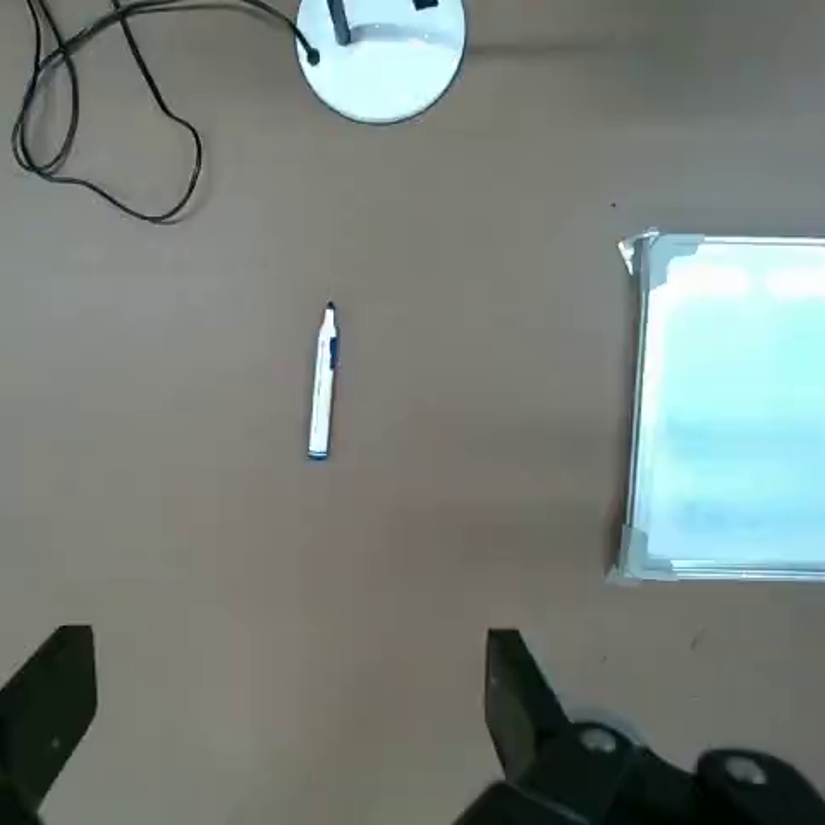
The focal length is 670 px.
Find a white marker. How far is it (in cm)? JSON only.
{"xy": [322, 382], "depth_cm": 57.9}
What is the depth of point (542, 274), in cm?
57.0
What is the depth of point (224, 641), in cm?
61.1
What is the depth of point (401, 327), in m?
0.578
